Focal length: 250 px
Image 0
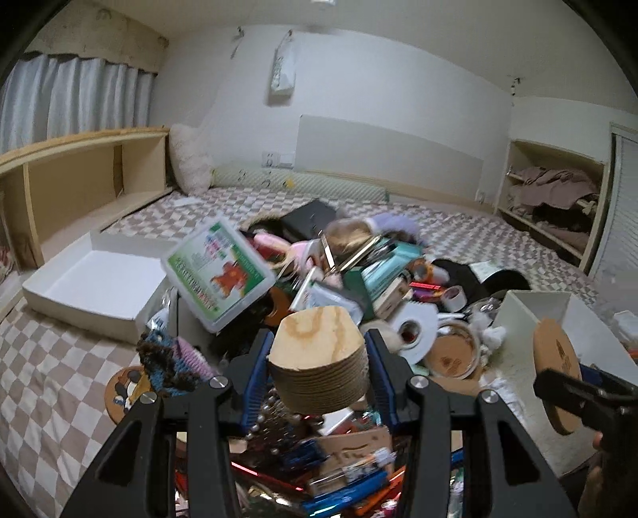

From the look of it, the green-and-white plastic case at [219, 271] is 9.1 in from the camera.
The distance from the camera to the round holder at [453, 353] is 11.5 in.
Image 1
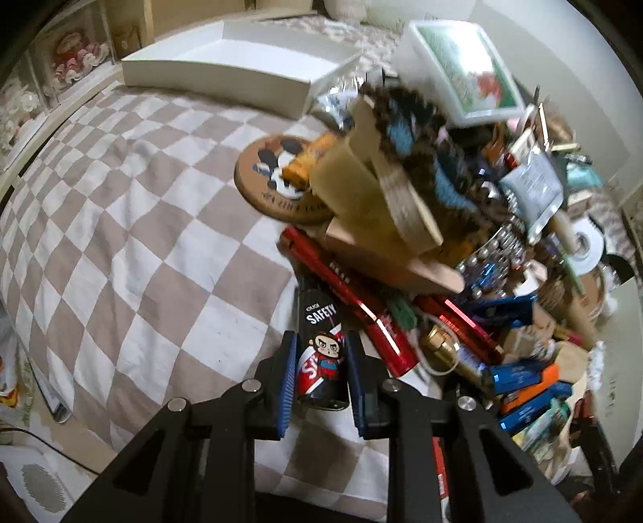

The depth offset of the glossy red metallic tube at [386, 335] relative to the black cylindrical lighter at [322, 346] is 1.4 in.
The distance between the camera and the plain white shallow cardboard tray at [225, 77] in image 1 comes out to 7.4 in.
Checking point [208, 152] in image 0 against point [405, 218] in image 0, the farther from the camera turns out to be point [208, 152] in image 0.
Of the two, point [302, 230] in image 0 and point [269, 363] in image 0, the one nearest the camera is point [269, 363] in image 0.
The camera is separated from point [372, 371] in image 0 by 3.9 in.
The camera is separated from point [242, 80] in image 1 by 7.5 in.
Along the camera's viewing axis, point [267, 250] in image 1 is 6.1 in out.
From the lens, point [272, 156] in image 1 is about 7.2 in away.
